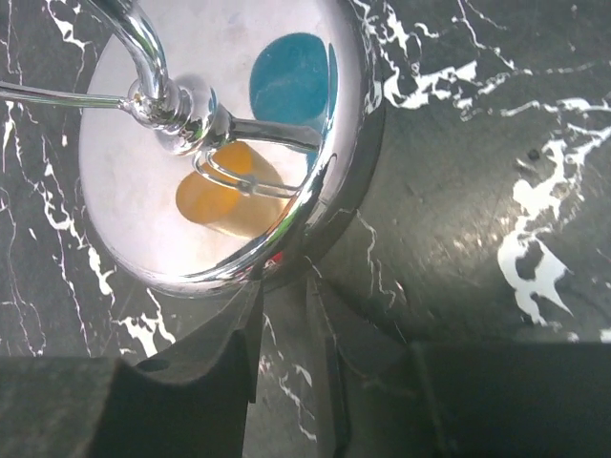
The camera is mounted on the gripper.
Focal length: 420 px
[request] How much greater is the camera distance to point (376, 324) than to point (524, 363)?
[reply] 109 mm
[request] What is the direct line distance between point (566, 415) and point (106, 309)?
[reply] 214 mm
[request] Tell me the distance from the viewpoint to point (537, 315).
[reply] 123 mm
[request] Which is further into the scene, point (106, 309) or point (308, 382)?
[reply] Point (106, 309)
